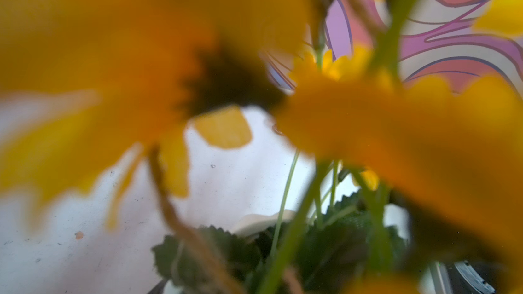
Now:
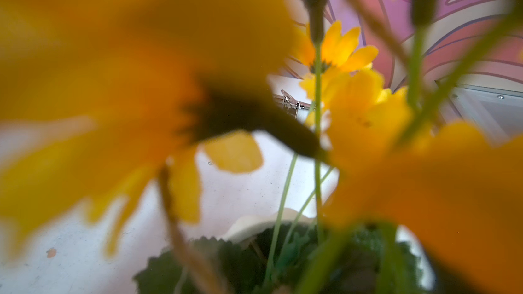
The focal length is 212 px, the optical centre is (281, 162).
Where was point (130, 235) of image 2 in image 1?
[146, 224]
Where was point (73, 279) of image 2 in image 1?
[100, 258]
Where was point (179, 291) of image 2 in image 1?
moved
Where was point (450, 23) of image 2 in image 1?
[427, 57]
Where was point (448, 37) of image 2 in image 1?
[425, 68]
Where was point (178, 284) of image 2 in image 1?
moved
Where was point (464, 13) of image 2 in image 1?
[439, 51]
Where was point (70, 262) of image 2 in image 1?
[96, 243]
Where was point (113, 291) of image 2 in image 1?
[134, 269]
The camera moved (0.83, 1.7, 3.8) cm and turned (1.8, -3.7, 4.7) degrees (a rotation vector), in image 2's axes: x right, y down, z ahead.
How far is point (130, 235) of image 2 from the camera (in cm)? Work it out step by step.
In image 1: (146, 224)
Lens distortion: small
Without the rotation = (146, 224) rotated by (-1.8, 3.7, -4.7) degrees = (169, 239)
Disparity in x = 169 - 130 = 39 px
Pixels from centre = 169 - 281 = -112 px
Depth = (focal length * move right - pixels from centre * move ahead) / disparity = (212 * 0.83 - (-112) * 3.8) / 39 = (175.96 - (-425.6)) / 39 = 601.56 / 39 = 15.4 cm
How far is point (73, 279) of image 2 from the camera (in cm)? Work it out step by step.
In image 1: (100, 258)
Lens distortion: small, but non-square pixels can throw off triangulation
Depth ~ 13.8 cm
